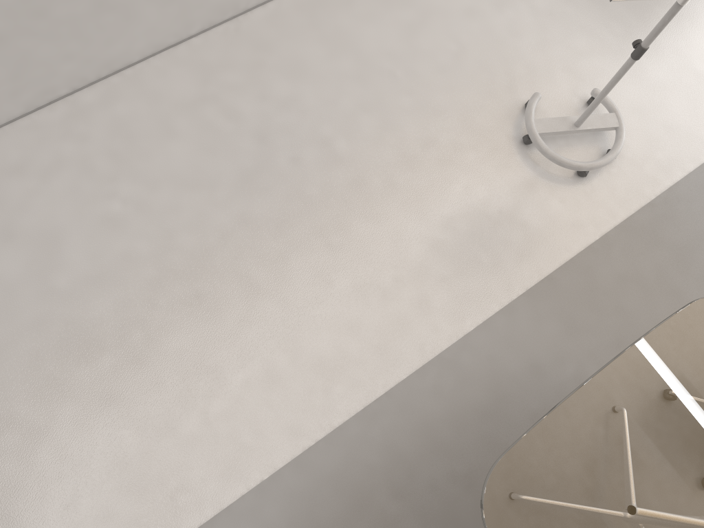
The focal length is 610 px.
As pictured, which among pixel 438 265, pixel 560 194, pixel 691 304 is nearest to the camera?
pixel 691 304

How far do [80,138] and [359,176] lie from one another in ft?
4.54

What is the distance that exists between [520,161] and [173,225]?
5.91 feet

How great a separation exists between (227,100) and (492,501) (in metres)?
2.28

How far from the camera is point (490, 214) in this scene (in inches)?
122

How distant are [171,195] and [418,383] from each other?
1.47 metres

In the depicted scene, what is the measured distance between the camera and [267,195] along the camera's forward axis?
300 cm

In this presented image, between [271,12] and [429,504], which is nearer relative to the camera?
[429,504]

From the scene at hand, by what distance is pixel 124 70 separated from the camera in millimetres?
3138

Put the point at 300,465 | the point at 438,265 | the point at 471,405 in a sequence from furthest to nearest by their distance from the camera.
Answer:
the point at 438,265 → the point at 471,405 → the point at 300,465

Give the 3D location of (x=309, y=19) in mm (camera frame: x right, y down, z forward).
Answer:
(-234, -1352, 3373)

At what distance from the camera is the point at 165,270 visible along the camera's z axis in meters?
2.82

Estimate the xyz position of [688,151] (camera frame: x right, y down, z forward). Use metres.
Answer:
(1.86, -0.62, 3.36)

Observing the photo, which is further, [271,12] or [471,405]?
[271,12]

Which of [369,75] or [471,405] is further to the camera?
[369,75]

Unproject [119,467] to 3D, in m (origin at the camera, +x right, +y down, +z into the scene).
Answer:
(-0.96, 0.84, 2.52)

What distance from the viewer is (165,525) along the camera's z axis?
97.2 inches

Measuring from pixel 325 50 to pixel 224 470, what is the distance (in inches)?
86.7

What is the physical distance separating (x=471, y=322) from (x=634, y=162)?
4.37 feet

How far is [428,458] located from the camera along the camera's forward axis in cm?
267

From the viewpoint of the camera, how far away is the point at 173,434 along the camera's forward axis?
2.59m

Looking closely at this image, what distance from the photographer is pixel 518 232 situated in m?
3.08

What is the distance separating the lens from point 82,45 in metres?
2.85
